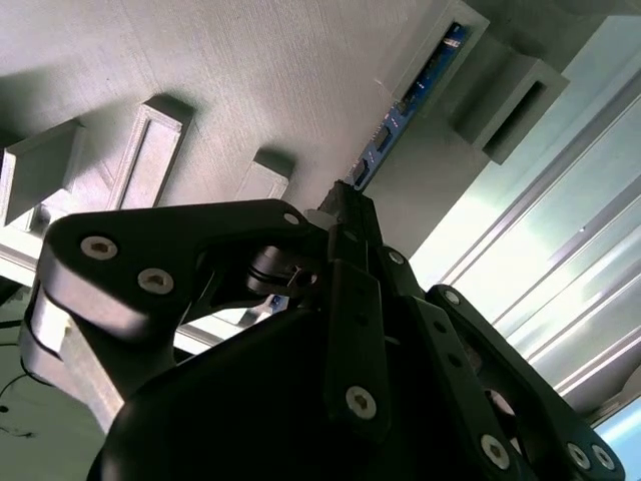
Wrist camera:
**Question:** Distance of the spot at pixel <600, 188> relative to the spot at pixel <221, 128>?
[A] 0.11 m
[B] 0.46 m
[C] 0.18 m
[D] 0.28 m
**Answer:** C

**Question:** Could you tell me how far apart the spot at pixel <463, 357> and the spot at pixel <410, 67> really are?
[A] 0.05 m
[B] 0.18 m
[C] 0.10 m
[D] 0.03 m
**Answer:** C

**Question:** What is the distance between the camera and the spot at pixel <577, 324>?
[A] 0.44 m
[B] 0.85 m
[C] 0.23 m
**Answer:** C

**Question:** Depth-wise, the spot at pixel <600, 188> or the spot at pixel <137, 333>: which comes first?
[A] the spot at pixel <600, 188>
[B] the spot at pixel <137, 333>
**Answer:** B

